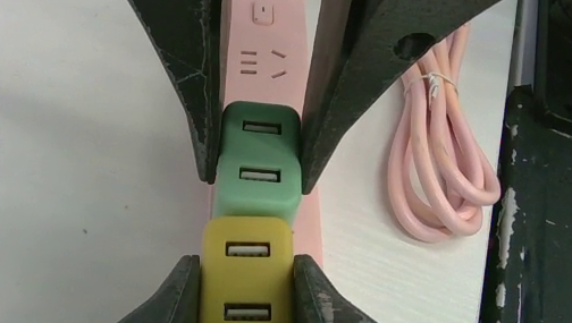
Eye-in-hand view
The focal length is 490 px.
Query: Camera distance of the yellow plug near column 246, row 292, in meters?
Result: 0.126 m.
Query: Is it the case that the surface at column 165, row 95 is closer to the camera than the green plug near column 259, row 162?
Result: No.
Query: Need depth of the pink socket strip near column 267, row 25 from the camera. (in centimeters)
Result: 25.2 cm.
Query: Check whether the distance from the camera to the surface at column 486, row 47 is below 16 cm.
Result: No.
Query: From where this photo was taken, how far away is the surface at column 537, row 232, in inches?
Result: 9.5 in.
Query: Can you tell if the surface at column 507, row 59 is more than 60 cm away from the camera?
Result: No.
